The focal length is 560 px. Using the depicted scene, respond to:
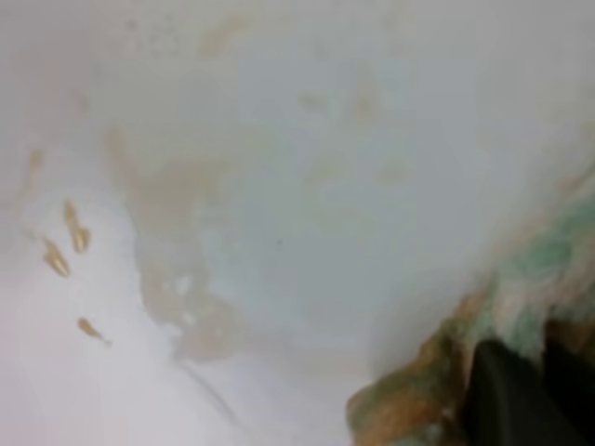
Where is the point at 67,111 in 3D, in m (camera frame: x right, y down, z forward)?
(-0.057, -0.033, 0.148)

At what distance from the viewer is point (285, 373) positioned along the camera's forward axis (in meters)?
0.143

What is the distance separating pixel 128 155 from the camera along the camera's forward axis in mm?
145

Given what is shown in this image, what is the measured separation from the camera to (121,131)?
14.4cm

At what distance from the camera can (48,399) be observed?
16.8 cm

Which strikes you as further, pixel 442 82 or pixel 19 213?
pixel 19 213

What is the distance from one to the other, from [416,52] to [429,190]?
0.097 feet

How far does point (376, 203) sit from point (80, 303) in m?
0.087

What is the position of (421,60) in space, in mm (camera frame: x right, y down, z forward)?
(28, -38, 120)

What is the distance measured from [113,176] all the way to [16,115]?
3.3cm

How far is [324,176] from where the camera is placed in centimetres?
13.1

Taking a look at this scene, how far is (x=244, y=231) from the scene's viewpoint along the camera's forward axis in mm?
139

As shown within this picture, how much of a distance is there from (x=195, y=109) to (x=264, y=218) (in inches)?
1.23

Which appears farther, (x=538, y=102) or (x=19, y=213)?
(x=19, y=213)

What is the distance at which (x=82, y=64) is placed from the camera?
0.474 feet

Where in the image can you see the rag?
(437,391)

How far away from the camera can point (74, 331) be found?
161mm
